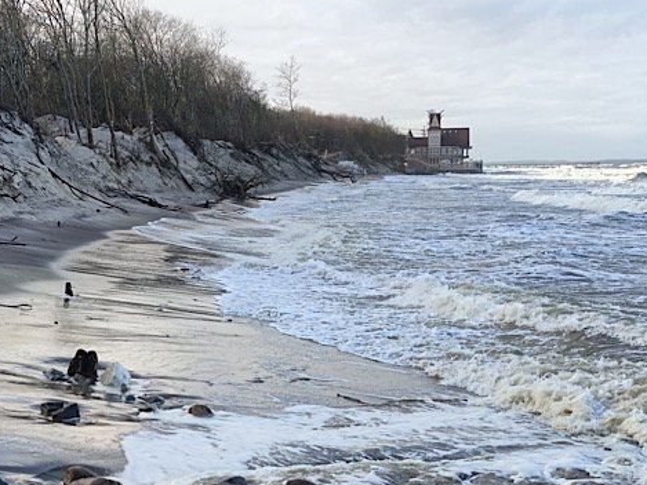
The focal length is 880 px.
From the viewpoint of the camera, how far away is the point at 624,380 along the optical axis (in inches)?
299

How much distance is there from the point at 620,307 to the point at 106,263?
25.1 feet

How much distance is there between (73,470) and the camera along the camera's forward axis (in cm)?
436

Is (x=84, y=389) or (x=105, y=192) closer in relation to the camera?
(x=84, y=389)

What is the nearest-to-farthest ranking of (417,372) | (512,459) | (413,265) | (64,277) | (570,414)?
(512,459)
(570,414)
(417,372)
(64,277)
(413,265)

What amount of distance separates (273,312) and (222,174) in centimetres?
3560

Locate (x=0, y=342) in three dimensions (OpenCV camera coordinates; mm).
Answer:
(-2898, 884, 7520)

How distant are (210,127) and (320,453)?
52.3 metres

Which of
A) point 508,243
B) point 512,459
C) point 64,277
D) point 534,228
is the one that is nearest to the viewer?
point 512,459

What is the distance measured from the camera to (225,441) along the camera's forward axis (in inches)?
213

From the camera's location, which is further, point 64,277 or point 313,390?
point 64,277

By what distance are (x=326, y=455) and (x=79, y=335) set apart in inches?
149

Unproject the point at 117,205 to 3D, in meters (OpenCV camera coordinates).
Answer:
(-6.34, -1.17, 26.77)

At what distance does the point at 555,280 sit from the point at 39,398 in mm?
10130

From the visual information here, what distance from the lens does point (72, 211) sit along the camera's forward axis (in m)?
23.4

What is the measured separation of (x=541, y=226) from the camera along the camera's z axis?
26580 millimetres

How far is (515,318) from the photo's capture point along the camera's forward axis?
10.7m

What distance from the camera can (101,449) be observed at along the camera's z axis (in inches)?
195

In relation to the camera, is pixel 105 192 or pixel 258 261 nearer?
pixel 258 261

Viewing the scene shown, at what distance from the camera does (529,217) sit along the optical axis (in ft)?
101

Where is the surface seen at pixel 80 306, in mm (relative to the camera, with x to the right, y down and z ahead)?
(-2832, 733, 9986)

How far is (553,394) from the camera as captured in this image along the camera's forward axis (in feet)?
23.3

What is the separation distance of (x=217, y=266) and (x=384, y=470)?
11076 mm
